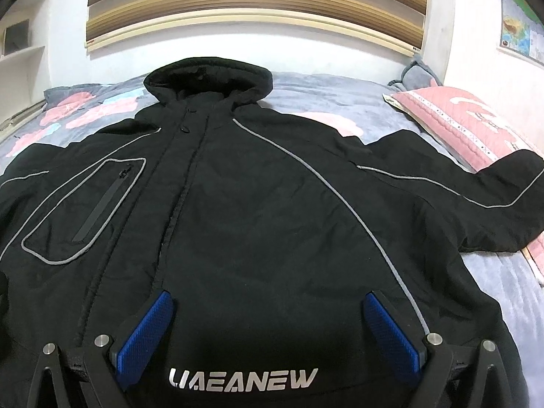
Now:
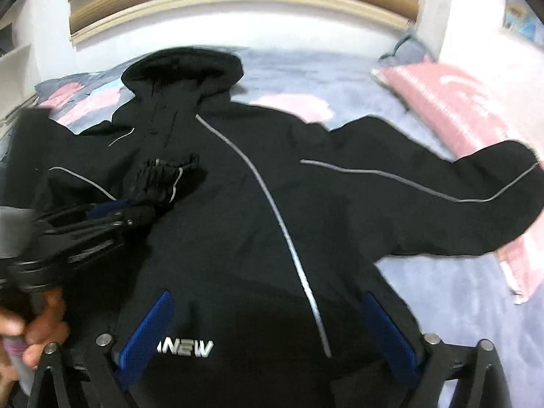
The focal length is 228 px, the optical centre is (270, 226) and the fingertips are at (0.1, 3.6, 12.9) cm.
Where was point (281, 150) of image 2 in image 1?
[333, 155]
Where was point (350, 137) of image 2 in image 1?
[390, 149]
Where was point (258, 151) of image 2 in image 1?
[309, 153]
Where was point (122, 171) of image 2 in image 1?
[151, 165]
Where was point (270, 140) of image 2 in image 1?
[318, 145]
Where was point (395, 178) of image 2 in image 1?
[439, 184]
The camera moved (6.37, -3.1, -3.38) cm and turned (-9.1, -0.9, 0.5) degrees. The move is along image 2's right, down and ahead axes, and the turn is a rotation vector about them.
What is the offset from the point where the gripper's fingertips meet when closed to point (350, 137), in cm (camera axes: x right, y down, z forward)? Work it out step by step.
Match in image 1: (390, 149)
Lens distortion: too large to triangulate
Depth ≈ 28.5 cm
Right of the camera ≈ 11.1 cm
Down from the camera ≈ -12.4 cm
From the fingertips = (right, down, depth) - fingertips = (11.1, -12.4, 28.5) - (0.1, 3.6, 12.9) = (11.0, -16.0, 15.6) cm
Between the fingers? no
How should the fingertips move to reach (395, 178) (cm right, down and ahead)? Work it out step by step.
Match in image 1: (439, 184)
Lens distortion: too large to triangulate
Depth ≈ 24.6 cm
Right of the camera ≈ 15.3 cm
Down from the camera ≈ -5.9 cm
From the fingertips = (right, down, depth) - fingertips = (15.3, -5.9, 24.6) - (0.1, 3.6, 12.9) = (15.2, -9.5, 11.7) cm
Between the fingers? no
